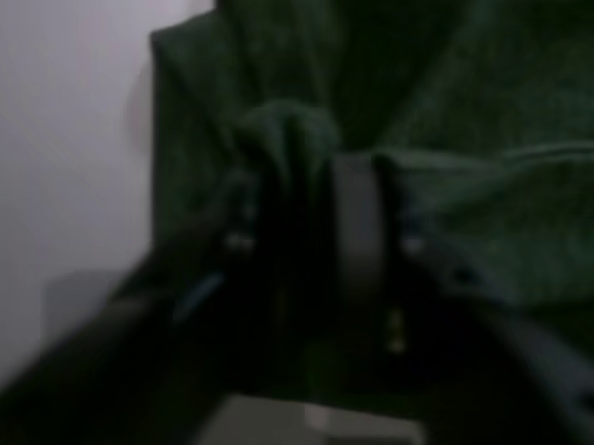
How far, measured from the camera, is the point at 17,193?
0.639 feet

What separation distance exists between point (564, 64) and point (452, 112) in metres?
0.031

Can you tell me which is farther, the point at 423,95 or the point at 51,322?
the point at 51,322

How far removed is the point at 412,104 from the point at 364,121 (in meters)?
0.013

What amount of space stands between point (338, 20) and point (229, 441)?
0.133m

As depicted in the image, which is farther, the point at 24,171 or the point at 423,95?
the point at 24,171

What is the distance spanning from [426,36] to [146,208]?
0.348 ft

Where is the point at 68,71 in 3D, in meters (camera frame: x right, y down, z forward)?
(-0.075, -0.050, 0.187)

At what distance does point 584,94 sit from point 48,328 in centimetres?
18.5

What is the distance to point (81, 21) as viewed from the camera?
0.606 ft

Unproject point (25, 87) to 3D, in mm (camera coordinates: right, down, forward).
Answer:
(-90, -45, 190)

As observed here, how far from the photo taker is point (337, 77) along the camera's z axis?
0.146m

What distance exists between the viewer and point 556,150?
132 mm

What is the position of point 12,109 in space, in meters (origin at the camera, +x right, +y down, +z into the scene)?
(-0.095, -0.038, 0.191)

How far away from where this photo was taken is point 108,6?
0.601ft

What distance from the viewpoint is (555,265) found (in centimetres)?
13.5

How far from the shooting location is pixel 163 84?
0.152 metres

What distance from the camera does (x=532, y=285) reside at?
0.442ft

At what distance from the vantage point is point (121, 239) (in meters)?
0.193

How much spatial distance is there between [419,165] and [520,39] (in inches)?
1.59

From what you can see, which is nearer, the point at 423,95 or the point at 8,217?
the point at 423,95
